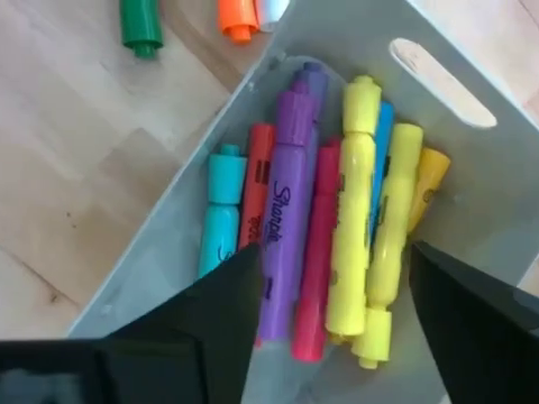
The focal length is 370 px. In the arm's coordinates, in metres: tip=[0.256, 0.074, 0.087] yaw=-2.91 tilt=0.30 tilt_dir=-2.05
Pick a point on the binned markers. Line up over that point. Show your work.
Binned markers: at (338, 226)
Spot straight below the gripper: (302, 217)
Offset right in the image: about 0.018 m
Offset up in the image: about -0.004 m
Image right, in the arm's axes = (cos(yaw), sin(yaw)) = (cos(-2.91), sin(-2.91)) = (-0.973, -0.230)
Image up, in the arm's axes = (-sin(yaw), cos(yaw)) = (0.230, -0.973)
Move = offset right * image right + offset up * image up = 0.018 * (-0.973, -0.230) + (-0.004) * (0.230, -0.973) = (-0.018, 0.000) m
Target = tip + move = (0.256, 0.074) + (-0.018, 0.000) = (0.238, 0.074) m
Length of the move = sqrt((-0.018)^2 + 0.000^2) = 0.018 m
Lined up already (within 0.02 m)? 0.018 < 0.02, so yes
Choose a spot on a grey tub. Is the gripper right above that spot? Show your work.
Grey tub: at (512, 191)
Spot straight below the gripper: (302, 217)
Offset right in the image: about 0.091 m
Offset up in the image: about 0.015 m
Image right, in the arm's axes = (cos(yaw), sin(yaw)) = (cos(-2.91), sin(-2.91)) = (-0.973, -0.230)
Image up, in the arm's axes = (-sin(yaw), cos(yaw)) = (0.230, -0.973)
Move = offset right * image right + offset up * image up = 0.091 * (-0.973, -0.230) + 0.015 * (0.230, -0.973) = (-0.085, -0.036) m
Target = tip + move = (0.256, 0.074) + (-0.085, -0.036) = (0.171, 0.038) m
Length of the move = sqrt((-0.085)^2 + (-0.036)^2) = 0.092 m
Lined up (within 0.02 m)? 0.092 >= 0.02, so no
